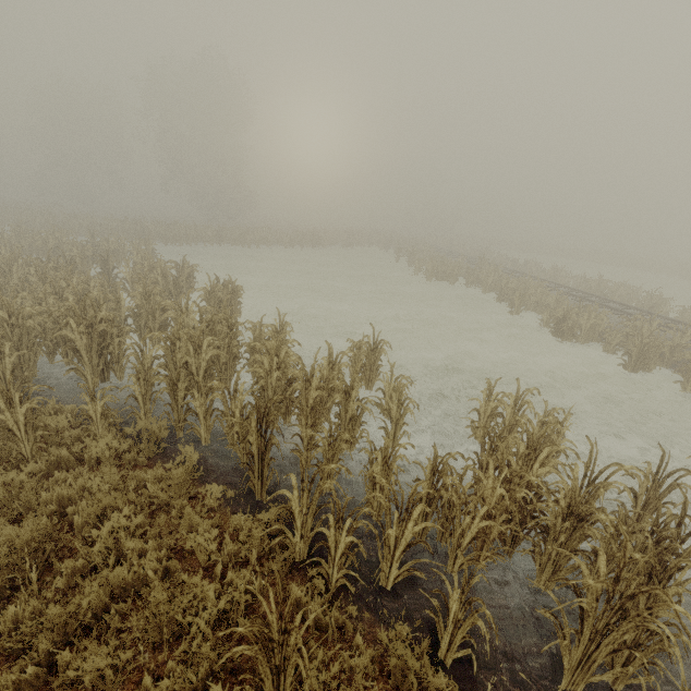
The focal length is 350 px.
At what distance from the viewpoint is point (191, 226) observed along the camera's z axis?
32.3m

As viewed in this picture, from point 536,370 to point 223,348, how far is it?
10.4m

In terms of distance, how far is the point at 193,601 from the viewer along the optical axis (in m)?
3.60

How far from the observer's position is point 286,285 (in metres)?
20.7

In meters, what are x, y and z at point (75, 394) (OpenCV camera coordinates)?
(-6.03, 1.08, 7.79)

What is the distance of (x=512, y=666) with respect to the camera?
3747 mm

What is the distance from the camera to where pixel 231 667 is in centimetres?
350

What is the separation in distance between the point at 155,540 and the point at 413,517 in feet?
11.1

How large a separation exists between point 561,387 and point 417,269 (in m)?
16.9

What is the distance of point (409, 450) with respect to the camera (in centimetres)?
711

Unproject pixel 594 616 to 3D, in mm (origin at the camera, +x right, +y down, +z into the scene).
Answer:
(2253, 2448, 3170)

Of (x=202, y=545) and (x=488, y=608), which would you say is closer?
(x=488, y=608)

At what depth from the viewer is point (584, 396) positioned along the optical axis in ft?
34.5

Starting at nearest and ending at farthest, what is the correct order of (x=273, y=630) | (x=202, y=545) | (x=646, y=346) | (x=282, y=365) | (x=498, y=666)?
(x=273, y=630) < (x=498, y=666) < (x=202, y=545) < (x=282, y=365) < (x=646, y=346)

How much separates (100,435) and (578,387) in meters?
12.7

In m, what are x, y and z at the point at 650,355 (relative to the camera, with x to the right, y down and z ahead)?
(10.33, 0.34, 11.86)

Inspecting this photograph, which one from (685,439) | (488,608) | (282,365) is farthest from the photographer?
(685,439)

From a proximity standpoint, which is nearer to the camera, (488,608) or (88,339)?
(488,608)

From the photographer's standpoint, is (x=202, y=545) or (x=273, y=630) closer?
(x=273, y=630)
